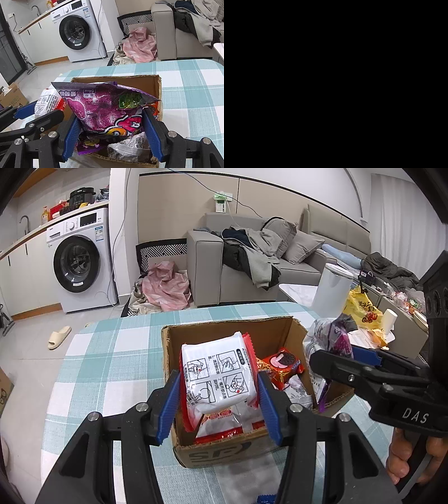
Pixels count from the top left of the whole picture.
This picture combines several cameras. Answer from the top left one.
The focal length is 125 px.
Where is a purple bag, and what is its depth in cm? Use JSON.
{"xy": [106, 109], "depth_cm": 10.9}
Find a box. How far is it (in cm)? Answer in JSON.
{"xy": [126, 164], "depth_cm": 11.8}
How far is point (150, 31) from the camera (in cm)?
210.6
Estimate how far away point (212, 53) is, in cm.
104.2
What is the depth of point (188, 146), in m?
0.07
